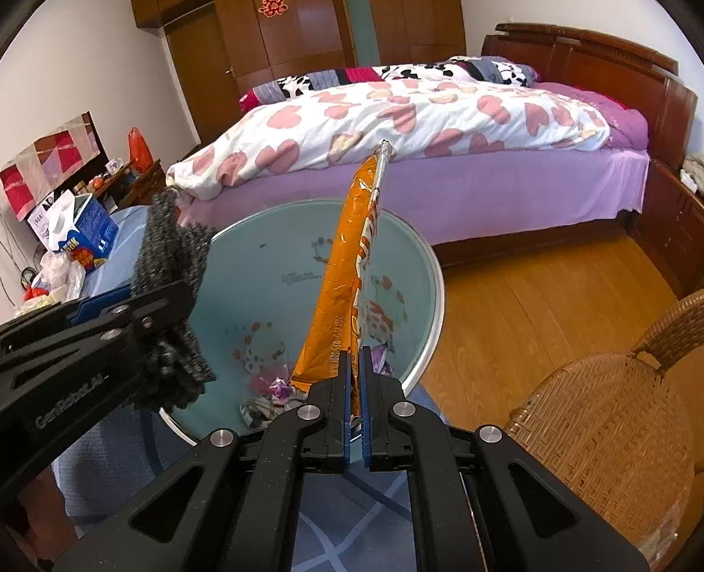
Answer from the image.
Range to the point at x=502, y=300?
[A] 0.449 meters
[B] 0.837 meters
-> [B]
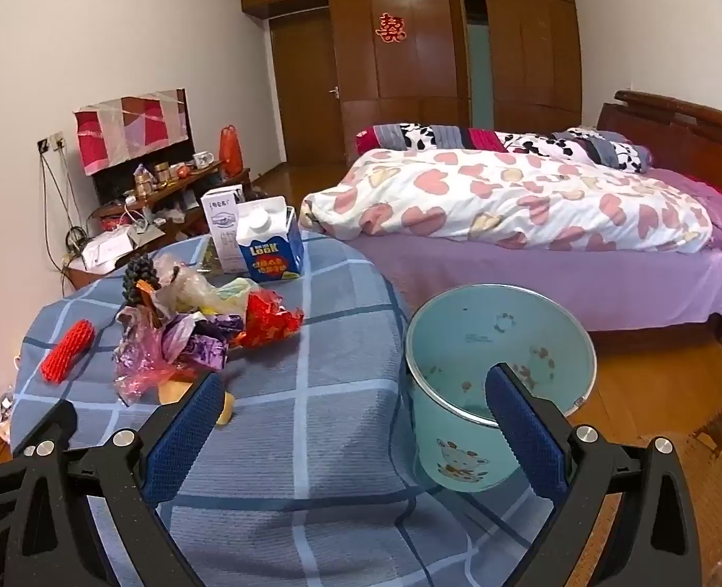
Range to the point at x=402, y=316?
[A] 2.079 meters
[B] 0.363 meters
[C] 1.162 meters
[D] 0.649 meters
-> [B]
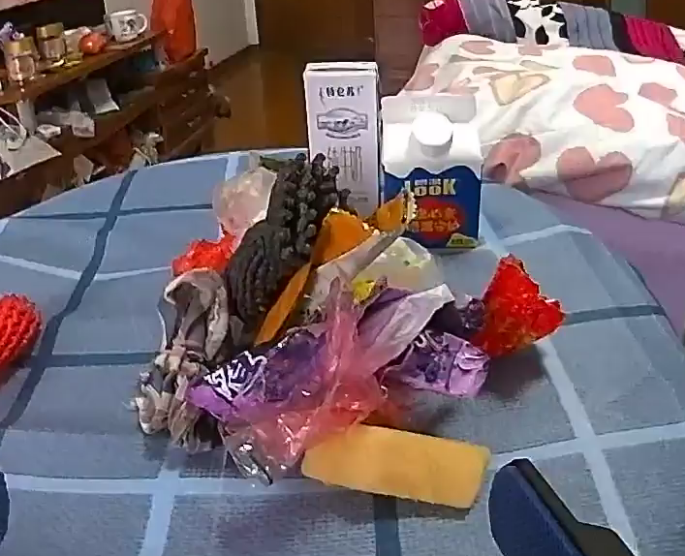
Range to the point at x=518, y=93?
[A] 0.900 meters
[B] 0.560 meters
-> [A]
